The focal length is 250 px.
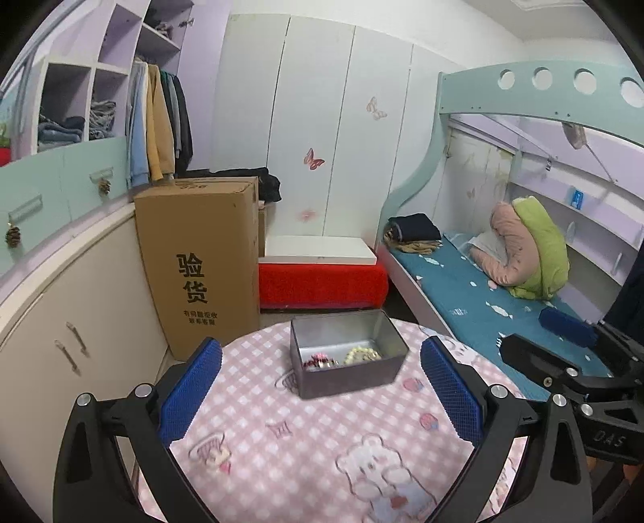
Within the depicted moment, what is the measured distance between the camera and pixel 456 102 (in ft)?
3.57

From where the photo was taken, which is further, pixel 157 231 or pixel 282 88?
pixel 282 88

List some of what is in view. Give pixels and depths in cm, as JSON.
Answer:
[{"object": "pink checked table", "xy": [322, 451], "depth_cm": 23.2}, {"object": "open metal tin", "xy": [346, 354], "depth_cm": 37.3}, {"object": "cardboard box", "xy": [201, 262], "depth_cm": 83.3}]

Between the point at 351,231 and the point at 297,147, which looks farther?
the point at 351,231

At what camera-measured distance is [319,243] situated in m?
1.53

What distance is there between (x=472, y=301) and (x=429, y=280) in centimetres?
25.5

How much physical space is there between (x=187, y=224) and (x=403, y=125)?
137.5 cm

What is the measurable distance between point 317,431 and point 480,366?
303mm

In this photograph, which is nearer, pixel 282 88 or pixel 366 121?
pixel 282 88

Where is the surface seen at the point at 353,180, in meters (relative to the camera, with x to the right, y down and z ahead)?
(0.193, -0.563, 1.500)

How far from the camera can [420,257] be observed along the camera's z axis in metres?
1.43

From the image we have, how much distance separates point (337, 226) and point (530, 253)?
49.29 inches

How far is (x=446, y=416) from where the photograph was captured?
0.901 feet

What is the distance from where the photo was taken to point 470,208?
5.547ft

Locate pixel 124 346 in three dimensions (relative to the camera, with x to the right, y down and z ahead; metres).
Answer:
(-0.716, 0.277, 0.655)

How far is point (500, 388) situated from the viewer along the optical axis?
0.208 feet

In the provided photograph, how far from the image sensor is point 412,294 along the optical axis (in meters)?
1.22

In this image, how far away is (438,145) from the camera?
1.41m
